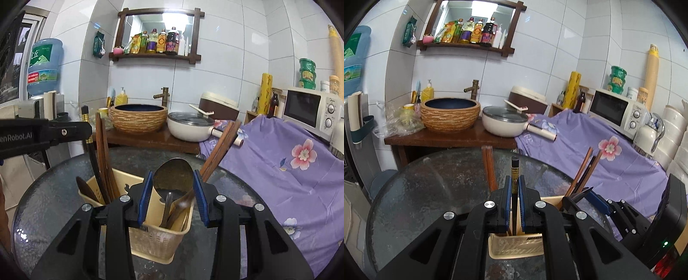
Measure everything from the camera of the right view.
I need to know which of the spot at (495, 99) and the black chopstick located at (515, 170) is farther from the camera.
The spot at (495, 99).
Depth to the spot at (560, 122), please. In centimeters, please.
99.3cm.
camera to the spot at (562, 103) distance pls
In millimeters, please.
1168mm.
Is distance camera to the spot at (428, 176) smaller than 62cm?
Yes.
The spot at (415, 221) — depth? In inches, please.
8.8in.
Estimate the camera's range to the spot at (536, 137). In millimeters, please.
773mm.
